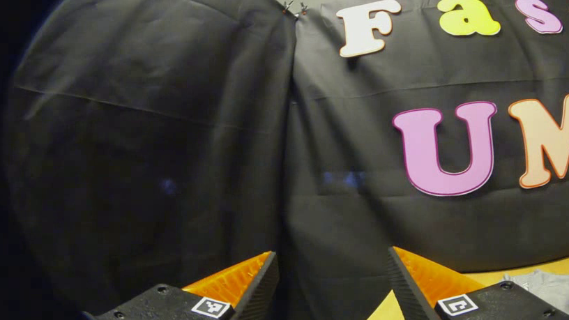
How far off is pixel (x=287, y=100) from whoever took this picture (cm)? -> Around 87.5 centimetres.
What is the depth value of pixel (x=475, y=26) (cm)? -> Around 43.6 centimetres.
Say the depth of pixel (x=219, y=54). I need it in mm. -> Around 597 millimetres.
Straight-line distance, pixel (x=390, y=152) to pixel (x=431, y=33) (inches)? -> Around 21.6 inches.
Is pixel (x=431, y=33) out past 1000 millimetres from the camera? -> No.
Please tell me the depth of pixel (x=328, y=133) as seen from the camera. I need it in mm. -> Around 828 millimetres.
